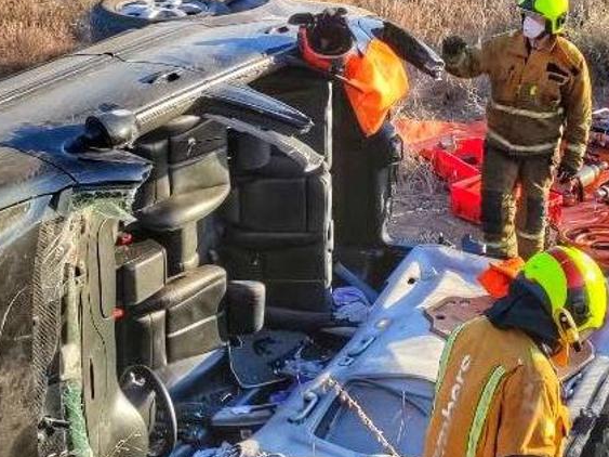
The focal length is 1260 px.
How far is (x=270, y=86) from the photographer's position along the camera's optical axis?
490 centimetres

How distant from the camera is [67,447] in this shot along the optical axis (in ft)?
10.8

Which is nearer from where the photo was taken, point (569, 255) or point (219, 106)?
point (569, 255)

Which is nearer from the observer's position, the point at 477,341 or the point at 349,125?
the point at 477,341

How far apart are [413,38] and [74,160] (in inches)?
91.3

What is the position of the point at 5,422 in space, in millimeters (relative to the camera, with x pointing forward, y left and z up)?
(3104, 742, -485)

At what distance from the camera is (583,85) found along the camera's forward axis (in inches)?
254

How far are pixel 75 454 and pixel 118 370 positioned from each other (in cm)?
74

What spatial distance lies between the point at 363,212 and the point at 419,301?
1004mm

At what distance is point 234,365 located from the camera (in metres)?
4.89

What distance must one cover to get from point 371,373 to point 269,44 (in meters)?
1.32

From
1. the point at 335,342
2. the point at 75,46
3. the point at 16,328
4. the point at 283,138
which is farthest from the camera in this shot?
the point at 75,46

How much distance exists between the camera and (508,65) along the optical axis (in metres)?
6.50

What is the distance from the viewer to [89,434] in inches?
139

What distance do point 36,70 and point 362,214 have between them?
192cm

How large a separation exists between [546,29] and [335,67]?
1.78m

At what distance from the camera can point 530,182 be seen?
674 cm

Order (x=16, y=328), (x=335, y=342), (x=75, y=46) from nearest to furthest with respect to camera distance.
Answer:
(x=16, y=328), (x=335, y=342), (x=75, y=46)

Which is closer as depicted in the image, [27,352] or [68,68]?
[27,352]

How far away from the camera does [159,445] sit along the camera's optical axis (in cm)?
424

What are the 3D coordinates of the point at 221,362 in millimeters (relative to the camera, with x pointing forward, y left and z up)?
(4734, 312, -500)

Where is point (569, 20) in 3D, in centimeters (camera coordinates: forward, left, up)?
(1122, -228, 180)

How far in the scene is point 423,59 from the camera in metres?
5.28
